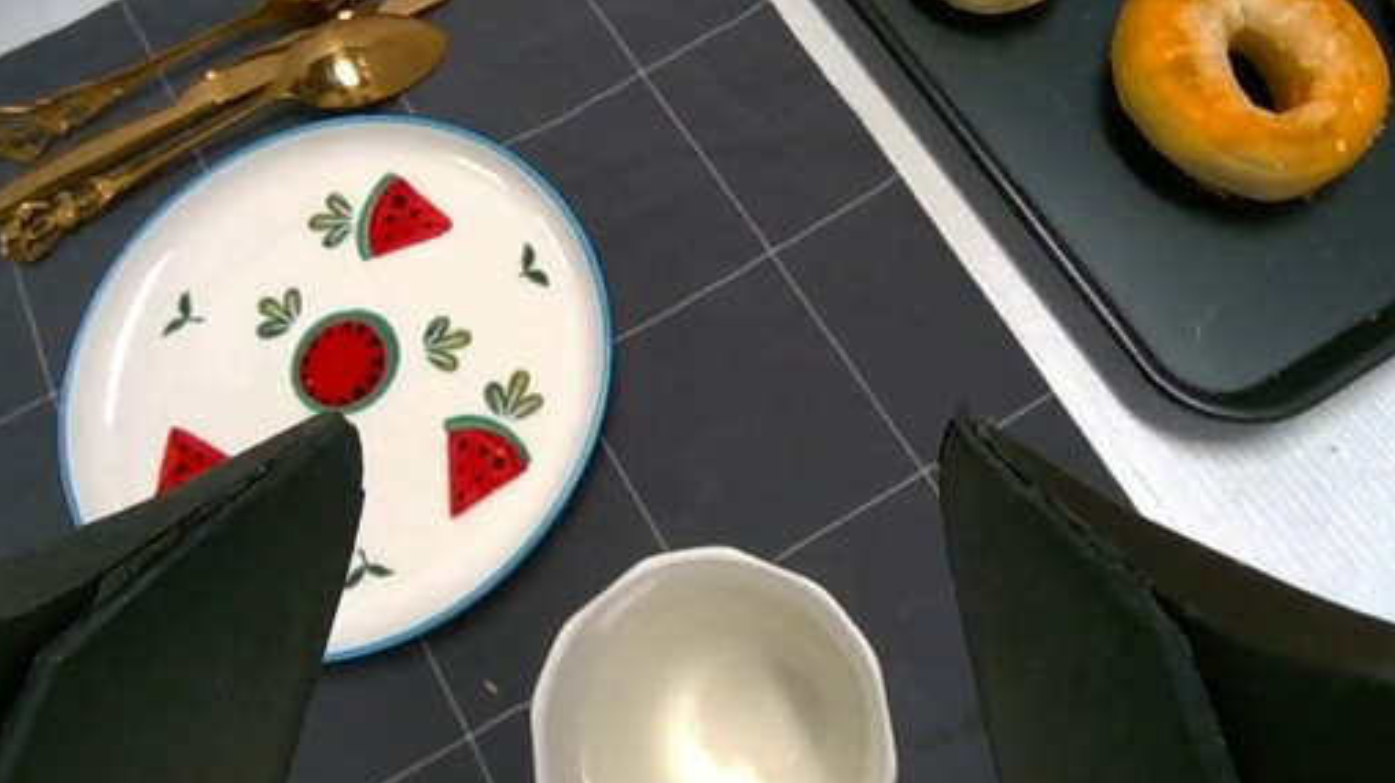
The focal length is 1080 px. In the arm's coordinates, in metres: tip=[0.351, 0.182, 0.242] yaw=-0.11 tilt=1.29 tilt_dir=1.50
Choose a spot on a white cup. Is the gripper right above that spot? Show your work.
White cup: pixel (712, 743)
Spot straight below the gripper: (719, 581)
Offset right in the image: about -0.005 m
Offset up in the image: about -0.035 m
Image right, in the arm's axes = (cos(yaw), sin(yaw)) = (cos(-0.11), sin(-0.11)) = (0.994, -0.110)
Image up, in the arm's axes = (-sin(yaw), cos(yaw)) = (0.110, 0.994)
Move = offset right * image right + offset up * image up = -0.005 * (0.994, -0.110) + (-0.035) * (0.110, 0.994) = (-0.009, -0.034) m
Goal = tip + move = (0.351, 0.182) + (-0.009, -0.034) = (0.342, 0.148) m
Distance to move = sqrt((-0.009)^2 + (-0.034)^2) = 0.035 m
Lined up (within 0.02 m)? 0.035 >= 0.02, so no
